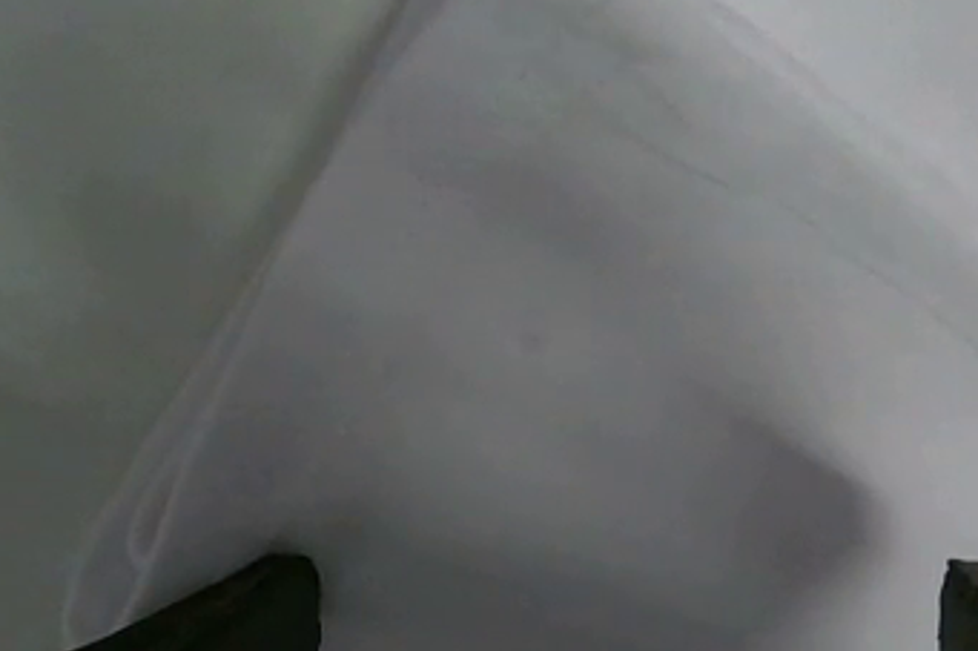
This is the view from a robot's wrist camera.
Prompt: aim check on the cloth @ (629, 374), tolerance 4 cm
A: No
B: Yes
Response: B

